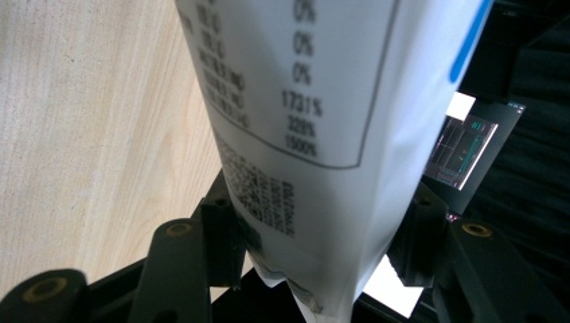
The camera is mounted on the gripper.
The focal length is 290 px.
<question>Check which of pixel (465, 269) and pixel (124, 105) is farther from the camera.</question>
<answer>pixel (124, 105)</answer>
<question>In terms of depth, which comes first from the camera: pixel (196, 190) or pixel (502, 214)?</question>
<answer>pixel (196, 190)</answer>
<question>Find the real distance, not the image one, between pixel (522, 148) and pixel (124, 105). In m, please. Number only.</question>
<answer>2.654</answer>
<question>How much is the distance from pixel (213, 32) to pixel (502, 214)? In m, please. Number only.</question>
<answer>2.842</answer>
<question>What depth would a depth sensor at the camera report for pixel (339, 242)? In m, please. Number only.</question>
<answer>0.064</answer>
